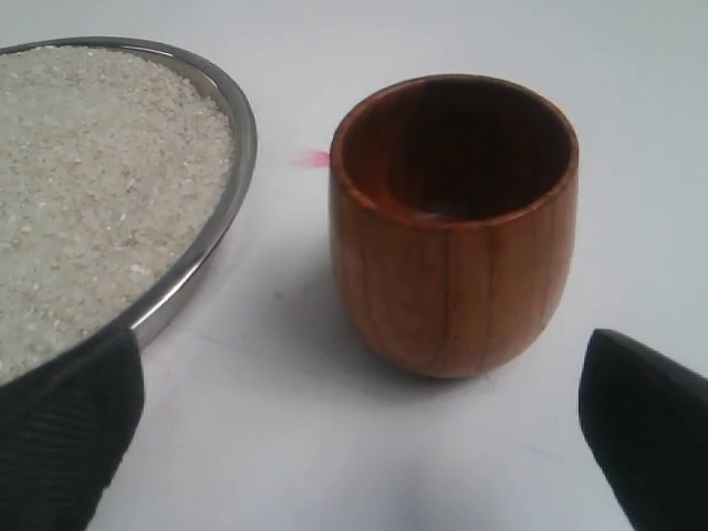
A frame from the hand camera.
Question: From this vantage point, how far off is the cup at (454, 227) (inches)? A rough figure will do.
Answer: 5 in

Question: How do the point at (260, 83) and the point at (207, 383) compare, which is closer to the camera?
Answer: The point at (207, 383)

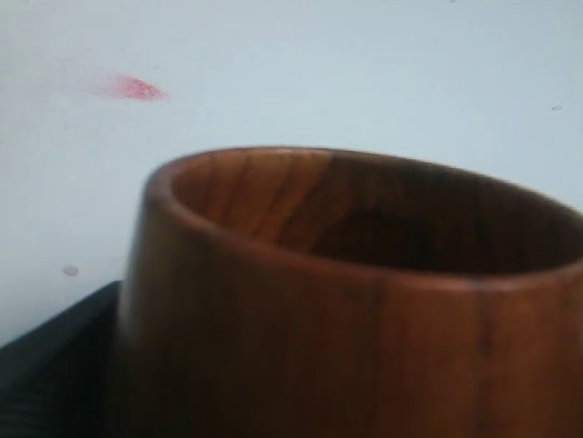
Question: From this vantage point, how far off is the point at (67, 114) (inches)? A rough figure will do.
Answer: 8 in

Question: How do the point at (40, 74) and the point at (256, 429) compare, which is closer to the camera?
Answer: The point at (256, 429)

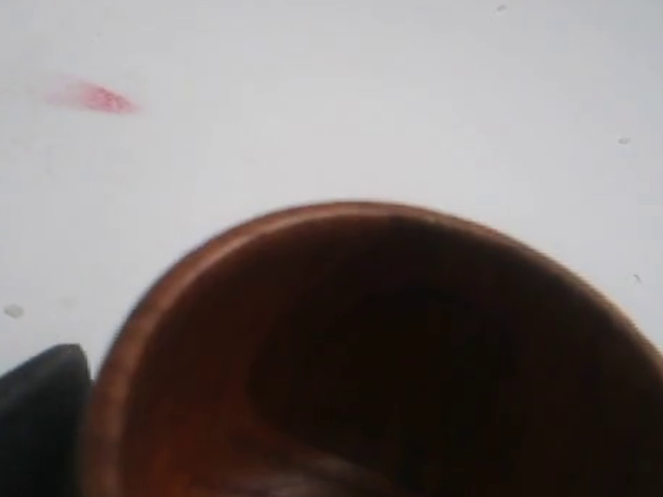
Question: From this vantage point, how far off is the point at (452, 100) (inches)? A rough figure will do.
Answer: 11 in

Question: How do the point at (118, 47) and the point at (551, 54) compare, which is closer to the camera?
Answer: The point at (118, 47)

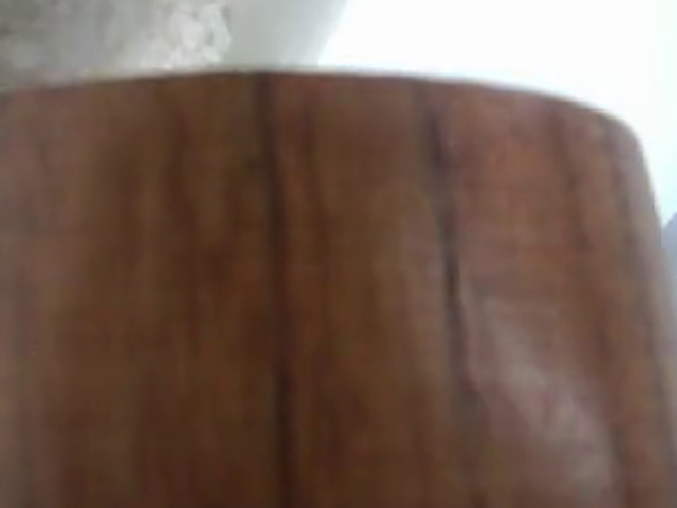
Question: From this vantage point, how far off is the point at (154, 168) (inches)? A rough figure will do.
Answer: 3 in

